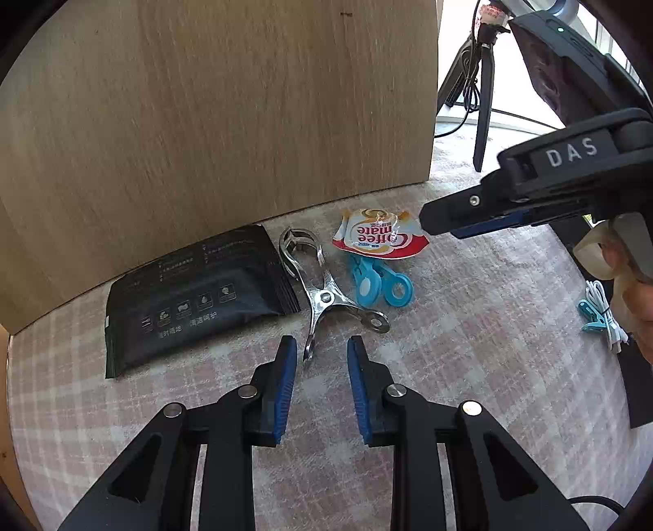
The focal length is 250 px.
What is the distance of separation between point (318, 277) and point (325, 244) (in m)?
0.03

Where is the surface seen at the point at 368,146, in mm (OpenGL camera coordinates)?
(35, 101, -175)

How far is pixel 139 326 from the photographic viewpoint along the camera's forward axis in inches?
5.33

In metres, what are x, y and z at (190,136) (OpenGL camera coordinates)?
(-0.083, 0.087, -0.123)

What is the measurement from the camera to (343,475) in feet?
0.33

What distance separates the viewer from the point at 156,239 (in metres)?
0.16

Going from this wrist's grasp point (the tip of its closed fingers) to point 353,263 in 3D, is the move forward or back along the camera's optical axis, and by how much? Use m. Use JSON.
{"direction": "forward", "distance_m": 0.037}

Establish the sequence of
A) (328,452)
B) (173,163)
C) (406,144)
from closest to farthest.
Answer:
(328,452), (173,163), (406,144)

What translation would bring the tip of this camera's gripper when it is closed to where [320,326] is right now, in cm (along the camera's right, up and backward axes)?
(-0.2, 0.5, -1.7)

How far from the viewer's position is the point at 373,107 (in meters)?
0.15

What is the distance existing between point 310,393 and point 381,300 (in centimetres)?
7.1

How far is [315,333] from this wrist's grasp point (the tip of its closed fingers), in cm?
1.4

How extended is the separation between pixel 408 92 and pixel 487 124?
13.8 centimetres

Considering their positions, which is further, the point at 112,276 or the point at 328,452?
the point at 112,276

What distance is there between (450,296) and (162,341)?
0.637ft

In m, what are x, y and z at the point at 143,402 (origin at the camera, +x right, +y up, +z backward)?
(-0.116, -0.081, -0.115)

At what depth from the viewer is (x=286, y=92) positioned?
0.13 m

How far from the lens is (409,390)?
7.7 centimetres

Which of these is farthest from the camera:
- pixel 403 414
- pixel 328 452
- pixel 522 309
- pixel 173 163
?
pixel 522 309

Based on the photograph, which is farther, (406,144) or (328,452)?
(406,144)

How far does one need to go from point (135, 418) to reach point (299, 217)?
19.2 cm

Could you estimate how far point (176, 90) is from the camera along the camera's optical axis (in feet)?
0.32

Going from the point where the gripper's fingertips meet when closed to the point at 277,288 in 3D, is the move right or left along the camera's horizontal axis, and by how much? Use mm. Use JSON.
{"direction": "left", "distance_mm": 28}

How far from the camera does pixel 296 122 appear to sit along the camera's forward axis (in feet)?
0.47

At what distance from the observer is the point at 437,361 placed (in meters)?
0.13

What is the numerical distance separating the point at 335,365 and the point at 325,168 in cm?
13.8
